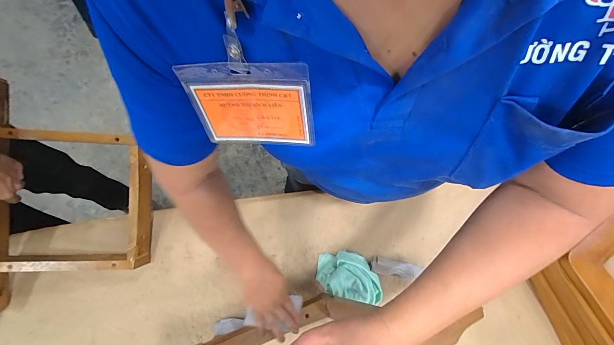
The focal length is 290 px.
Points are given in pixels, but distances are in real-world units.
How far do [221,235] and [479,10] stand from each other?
15.20 inches

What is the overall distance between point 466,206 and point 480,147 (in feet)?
1.801

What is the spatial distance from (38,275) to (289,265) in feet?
1.886

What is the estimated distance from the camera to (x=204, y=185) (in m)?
0.388

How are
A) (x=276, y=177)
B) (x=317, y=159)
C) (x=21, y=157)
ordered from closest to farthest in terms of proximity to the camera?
(x=317, y=159)
(x=21, y=157)
(x=276, y=177)

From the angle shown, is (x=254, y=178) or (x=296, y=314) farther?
(x=254, y=178)

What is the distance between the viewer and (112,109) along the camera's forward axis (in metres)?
1.296

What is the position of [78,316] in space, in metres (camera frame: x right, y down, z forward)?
(-0.506, 0.319, 0.644)

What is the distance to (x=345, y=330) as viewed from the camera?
0.311 m

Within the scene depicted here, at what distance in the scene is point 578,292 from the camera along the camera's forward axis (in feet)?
1.863

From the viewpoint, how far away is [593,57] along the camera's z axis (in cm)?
16.7

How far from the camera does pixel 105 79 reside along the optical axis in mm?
1326

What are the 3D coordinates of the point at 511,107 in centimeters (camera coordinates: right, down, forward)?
(13.5, -4.3, 19.2)

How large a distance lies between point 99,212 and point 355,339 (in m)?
1.386

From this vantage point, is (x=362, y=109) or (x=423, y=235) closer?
(x=362, y=109)

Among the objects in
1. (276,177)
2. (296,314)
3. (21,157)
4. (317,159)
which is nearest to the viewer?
(317,159)

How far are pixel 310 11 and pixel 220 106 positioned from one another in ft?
0.360

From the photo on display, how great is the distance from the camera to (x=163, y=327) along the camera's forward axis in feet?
2.100

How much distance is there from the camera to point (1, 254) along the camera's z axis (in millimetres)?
613

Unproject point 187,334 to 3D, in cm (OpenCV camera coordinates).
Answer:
(-26.2, 35.4, 63.6)

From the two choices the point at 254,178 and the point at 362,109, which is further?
the point at 254,178

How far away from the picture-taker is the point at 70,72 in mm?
1328

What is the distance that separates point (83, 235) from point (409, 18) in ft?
2.662
